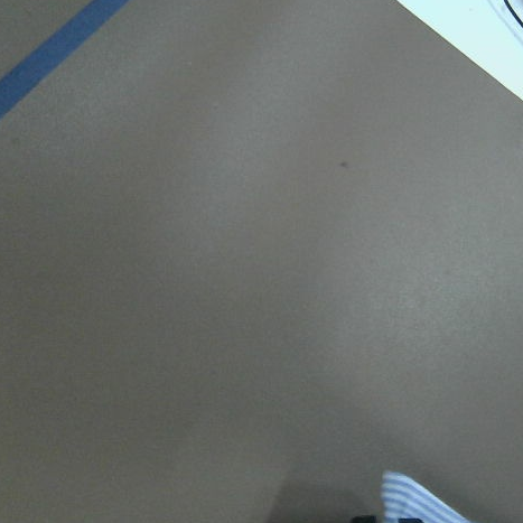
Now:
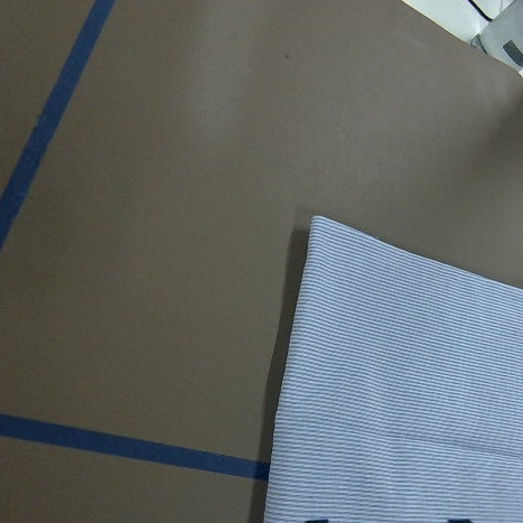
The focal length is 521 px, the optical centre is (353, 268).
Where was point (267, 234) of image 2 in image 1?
[233, 482]
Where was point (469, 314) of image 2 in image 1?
out of view
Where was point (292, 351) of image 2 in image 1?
out of view
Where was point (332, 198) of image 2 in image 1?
[375, 415]
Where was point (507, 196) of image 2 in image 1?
out of view
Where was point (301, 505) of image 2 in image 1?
out of view
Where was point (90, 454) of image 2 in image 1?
out of view
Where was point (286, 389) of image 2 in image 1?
out of view
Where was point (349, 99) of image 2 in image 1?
[435, 242]
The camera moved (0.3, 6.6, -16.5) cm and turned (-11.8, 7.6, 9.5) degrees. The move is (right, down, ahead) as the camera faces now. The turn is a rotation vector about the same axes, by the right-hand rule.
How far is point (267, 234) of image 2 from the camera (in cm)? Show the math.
In image 1: (233, 482)
Lens distortion: small
Without the rotation = (233, 482) rotated by (11.8, -7.6, -9.5) degrees = (196, 392)
Shift in y = 392 - 234 = 158 px
Pixels from centre = 392 - 268 = 124 px
Depth = (focal length · move down - pixels from centre · move ahead) / shift = (521 · 6.6 - 124 · (-16.5)) / 158 = (3438.6 - (-2046)) / 158 = 5484.6 / 158 = 34.7 cm
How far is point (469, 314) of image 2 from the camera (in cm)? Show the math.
In image 1: out of view, so can't triangulate
Depth by eye ≈ 42.1 cm
